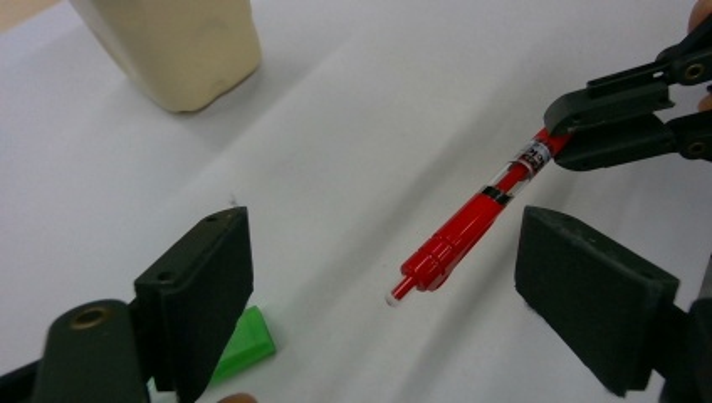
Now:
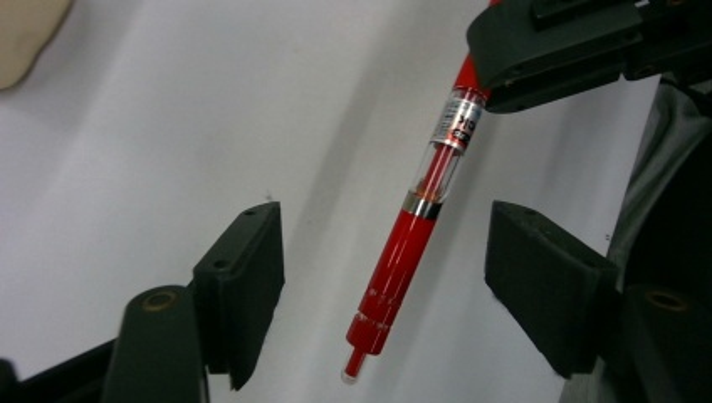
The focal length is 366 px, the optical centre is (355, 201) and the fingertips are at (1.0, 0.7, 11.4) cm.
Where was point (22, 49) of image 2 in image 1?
[213, 89]
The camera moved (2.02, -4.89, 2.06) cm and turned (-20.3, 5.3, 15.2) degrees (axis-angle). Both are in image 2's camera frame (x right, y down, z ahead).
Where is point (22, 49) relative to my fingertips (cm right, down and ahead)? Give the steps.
In image 1: (213, 89)
Lens distortion: small
Without the rotation = (213, 89) rotated by (20.3, -5.3, -15.2) degrees = (92, -26)
Parallax in y = -26 - 49 = -75 px
Pixels from centre = -26 - 201 = -227 px
Depth = (focal length × move down - pixels from centre × move ahead) / parallax = (366 × (-4.89) - (-227) × 2.06) / (-75) = (-1789.74 - (-467.62)) / (-75) = -1322.12 / (-75) = 17.6 cm
Right of the camera ≈ -16.2 cm
Down from the camera ≈ -7.4 cm
From the fingertips = (right, down, depth) - fingertips = (-16.2, -7.4, 17.6) - (1.0, 0.7, 11.4) = (-17.2, -8.1, 6.2) cm
Between the fingers? no
